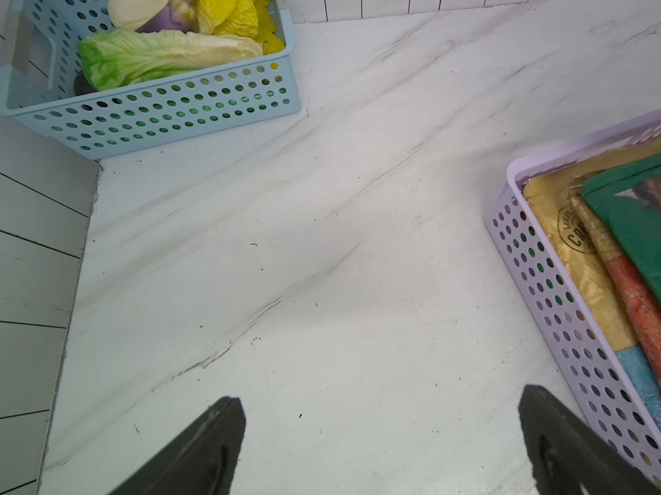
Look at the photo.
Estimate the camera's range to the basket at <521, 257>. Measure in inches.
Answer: 9.7 in
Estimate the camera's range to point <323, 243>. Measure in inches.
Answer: 12.2 in
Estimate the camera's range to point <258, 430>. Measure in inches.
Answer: 10.2 in
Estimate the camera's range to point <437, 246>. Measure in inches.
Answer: 11.6 in
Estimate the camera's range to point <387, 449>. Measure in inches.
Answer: 9.6 in
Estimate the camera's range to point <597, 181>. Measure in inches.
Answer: 8.0 in
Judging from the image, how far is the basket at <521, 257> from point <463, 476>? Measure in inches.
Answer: 7.6 in
